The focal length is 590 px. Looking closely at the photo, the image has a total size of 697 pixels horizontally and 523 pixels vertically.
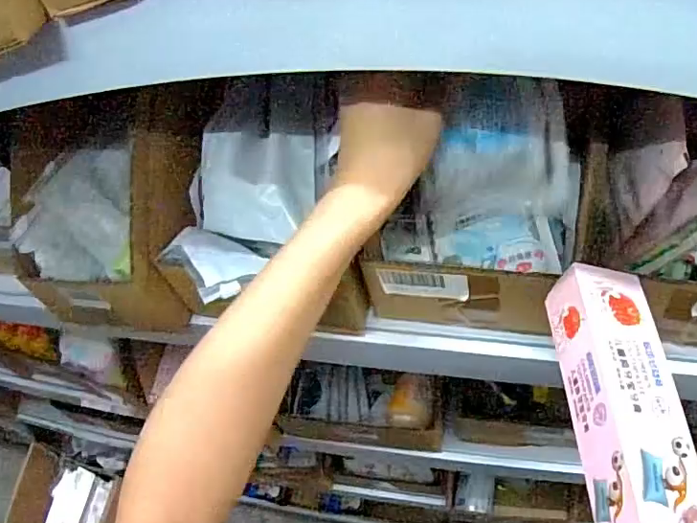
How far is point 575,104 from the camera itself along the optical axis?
333 mm

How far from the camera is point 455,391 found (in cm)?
63.8

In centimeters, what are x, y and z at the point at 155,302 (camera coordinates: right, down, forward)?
(-15.0, 2.7, 43.8)

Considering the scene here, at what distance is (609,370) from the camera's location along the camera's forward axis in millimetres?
272

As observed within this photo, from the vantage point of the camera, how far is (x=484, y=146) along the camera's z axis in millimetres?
357

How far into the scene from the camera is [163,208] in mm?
427

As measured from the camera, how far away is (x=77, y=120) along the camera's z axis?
480mm

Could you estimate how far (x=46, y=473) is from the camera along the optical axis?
57.12 inches

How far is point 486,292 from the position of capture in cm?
37.8

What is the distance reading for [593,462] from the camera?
0.857 ft

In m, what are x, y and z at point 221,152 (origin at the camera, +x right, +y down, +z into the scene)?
(-0.095, -0.080, 0.421)
